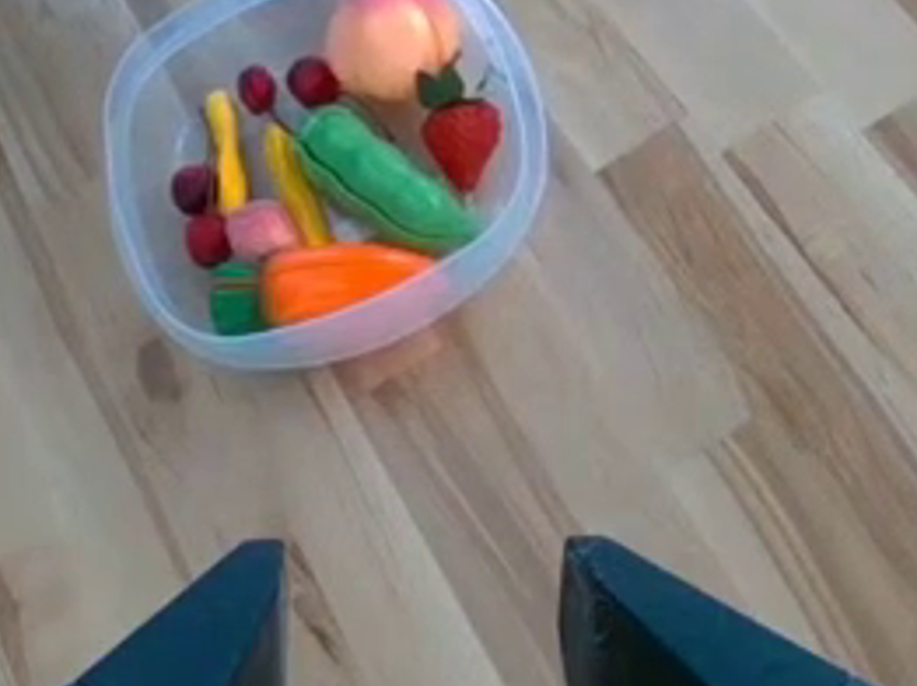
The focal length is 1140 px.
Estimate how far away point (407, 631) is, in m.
0.428
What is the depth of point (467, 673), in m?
0.417
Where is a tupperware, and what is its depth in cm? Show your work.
Location: (327, 145)
Endpoints: (122, 257), (523, 56)
Size in pixels = √((523 − 122)² + (257 − 56)²) = 449 px
True size ≈ 18.7 cm
Distance from the camera = focal length × true size ÷ size in pixels = 1140 × 18.7 ÷ 449 = 47.5 cm
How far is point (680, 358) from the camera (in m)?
0.432
